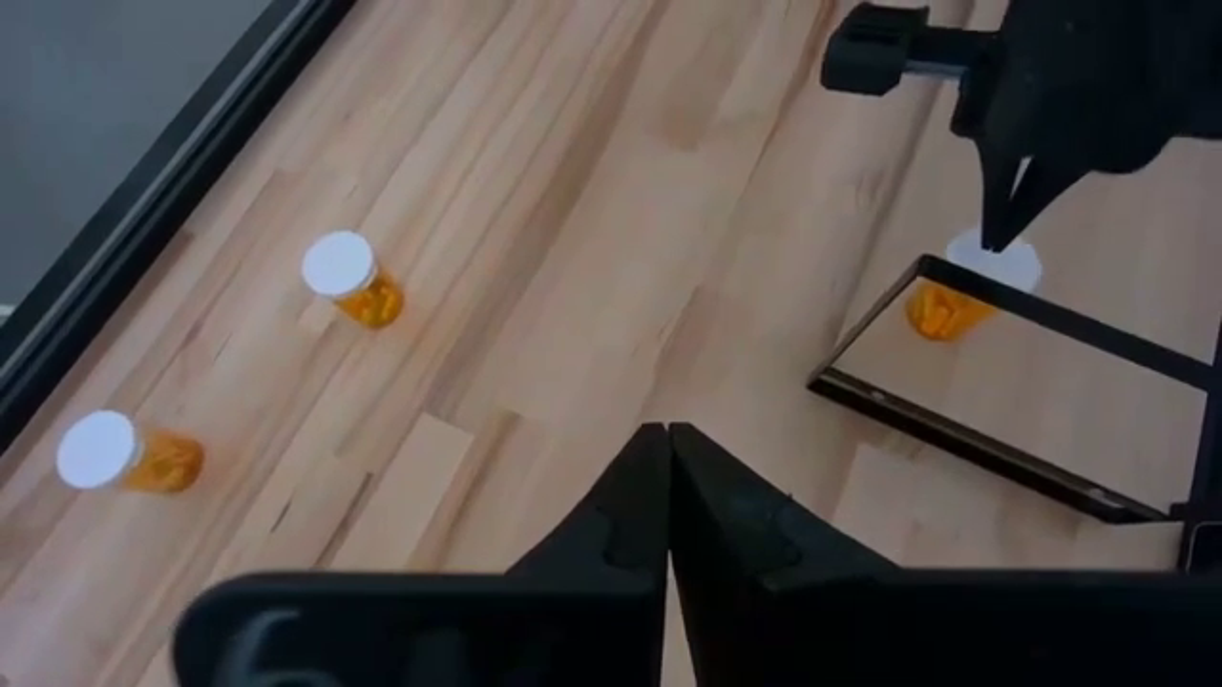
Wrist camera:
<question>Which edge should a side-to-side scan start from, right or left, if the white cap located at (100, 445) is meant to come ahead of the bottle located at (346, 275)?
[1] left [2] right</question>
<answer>[1]</answer>
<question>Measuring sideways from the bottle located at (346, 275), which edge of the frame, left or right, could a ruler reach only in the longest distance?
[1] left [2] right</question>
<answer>[2]</answer>
